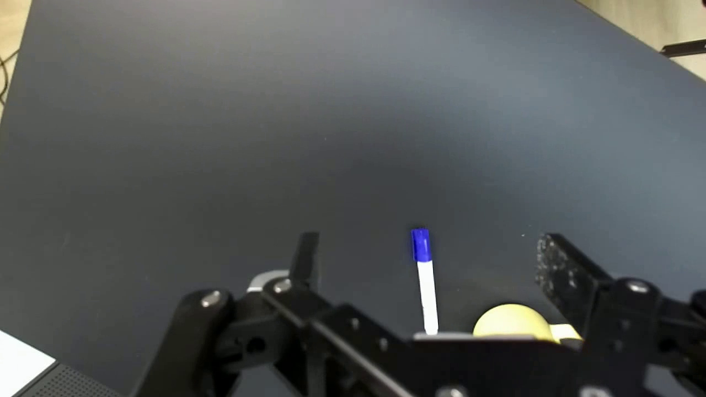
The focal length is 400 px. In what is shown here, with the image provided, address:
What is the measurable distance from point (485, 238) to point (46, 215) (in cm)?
52.7

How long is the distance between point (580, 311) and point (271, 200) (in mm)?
373

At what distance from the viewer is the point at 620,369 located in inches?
2.99

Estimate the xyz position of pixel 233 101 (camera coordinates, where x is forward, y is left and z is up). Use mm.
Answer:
(435, 131, 107)

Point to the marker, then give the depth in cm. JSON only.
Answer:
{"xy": [427, 291], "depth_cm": 46.0}

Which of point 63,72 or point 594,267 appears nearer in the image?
point 594,267

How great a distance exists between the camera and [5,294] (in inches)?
21.18

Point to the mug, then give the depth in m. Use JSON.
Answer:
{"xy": [510, 319], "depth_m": 0.431}

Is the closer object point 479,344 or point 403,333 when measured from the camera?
point 479,344

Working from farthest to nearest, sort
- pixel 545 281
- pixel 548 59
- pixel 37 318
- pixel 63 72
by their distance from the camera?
pixel 37 318
pixel 63 72
pixel 548 59
pixel 545 281

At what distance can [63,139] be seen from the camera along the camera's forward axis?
1.535ft

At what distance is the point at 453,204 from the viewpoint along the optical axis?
0.441 m

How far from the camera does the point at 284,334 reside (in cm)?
11.0

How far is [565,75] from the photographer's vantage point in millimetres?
394

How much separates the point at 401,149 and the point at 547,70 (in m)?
0.160

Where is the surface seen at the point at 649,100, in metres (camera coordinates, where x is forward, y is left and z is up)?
(0.392, -0.285, 0.097)

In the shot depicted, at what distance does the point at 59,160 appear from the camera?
0.476 meters

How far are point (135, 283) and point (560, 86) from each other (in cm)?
53.9

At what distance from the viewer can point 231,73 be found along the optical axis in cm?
42.7
